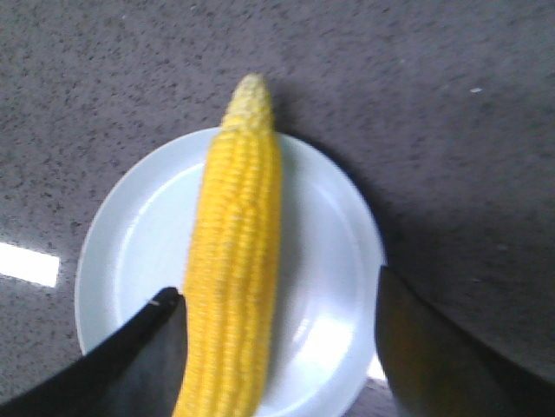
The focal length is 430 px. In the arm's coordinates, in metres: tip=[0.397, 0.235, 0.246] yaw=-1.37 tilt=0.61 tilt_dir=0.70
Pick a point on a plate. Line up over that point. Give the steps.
Plate: at (133, 254)
Going straight down, the gripper lands at: (354, 293)
Gap right in the image: about -0.135 m
Gap up in the image: about 0.024 m
Image right, in the arm's axes = (cos(yaw), sin(yaw)) = (cos(-1.37), sin(-1.37)) = (0.199, -0.980)
Image up, in the arm's axes = (-sin(yaw), cos(yaw)) = (0.980, 0.199)
Move = gap right * image right + gap up * image up = -0.135 * (0.199, -0.980) + 0.024 * (0.980, 0.199) = (-0.003, 0.137) m
Target = tip + move = (0.397, 0.235) + (-0.003, 0.137) = (0.394, 0.372) m
Distance to move = sqrt((-0.003)^2 + 0.137^2) = 0.137 m
Lined up before the move (within 0.02 m)? 0.137 >= 0.02, so no
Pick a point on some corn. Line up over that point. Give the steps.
Corn: at (231, 268)
Going straight down, the gripper lands at: (354, 293)
Gap right in the image: about -0.048 m
Gap up in the image: about 0.014 m
Image right, in the arm's axes = (cos(yaw), sin(yaw)) = (cos(-1.37), sin(-1.37)) = (0.199, -0.980)
Image up, in the arm's axes = (-sin(yaw), cos(yaw)) = (0.980, 0.199)
Move = gap right * image right + gap up * image up = -0.048 * (0.199, -0.980) + 0.014 * (0.980, 0.199) = (0.004, 0.050) m
Target = tip + move = (0.397, 0.235) + (0.004, 0.050) = (0.401, 0.285) m
Distance to move = sqrt(0.004^2 + 0.050^2) = 0.050 m
Lined up before the move (within 0.02 m)? 0.050 >= 0.02, so no
